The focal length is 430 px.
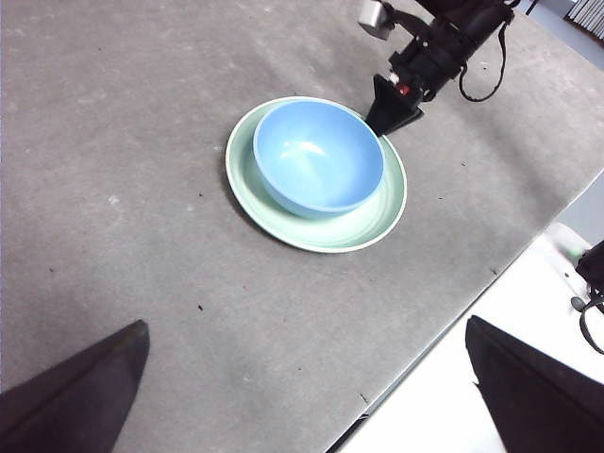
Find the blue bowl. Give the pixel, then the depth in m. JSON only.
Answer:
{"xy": [317, 157], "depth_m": 0.499}

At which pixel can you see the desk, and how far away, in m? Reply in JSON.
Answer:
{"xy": [123, 142], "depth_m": 0.446}

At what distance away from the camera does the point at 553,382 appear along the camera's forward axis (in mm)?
84

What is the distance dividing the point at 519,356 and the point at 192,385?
0.952 ft

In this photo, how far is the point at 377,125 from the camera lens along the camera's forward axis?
51.7 cm

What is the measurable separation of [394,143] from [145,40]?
342mm

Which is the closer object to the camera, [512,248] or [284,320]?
[284,320]

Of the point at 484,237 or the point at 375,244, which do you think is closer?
the point at 375,244

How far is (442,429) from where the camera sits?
36.7 cm

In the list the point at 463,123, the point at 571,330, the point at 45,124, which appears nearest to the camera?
the point at 45,124

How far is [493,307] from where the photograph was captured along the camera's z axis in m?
0.458

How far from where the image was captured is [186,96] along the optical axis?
508 millimetres

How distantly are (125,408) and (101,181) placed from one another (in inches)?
13.83

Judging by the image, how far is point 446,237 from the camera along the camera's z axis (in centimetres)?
48.9

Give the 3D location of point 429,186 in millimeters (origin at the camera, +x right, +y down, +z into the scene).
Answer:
(149, -50, 529)

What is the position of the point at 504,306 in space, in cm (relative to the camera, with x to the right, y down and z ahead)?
(20.9, 8.5, 46.2)

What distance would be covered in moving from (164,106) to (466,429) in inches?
17.70

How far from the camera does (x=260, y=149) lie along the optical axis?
1.434 ft

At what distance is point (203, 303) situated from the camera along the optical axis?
1.215 ft
